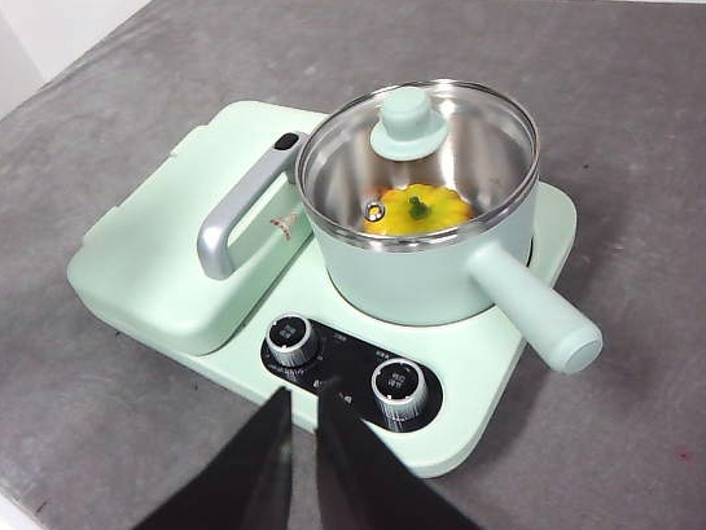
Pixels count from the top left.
Please, the length of the lid at (460, 136)? Give it in inches.

6.1

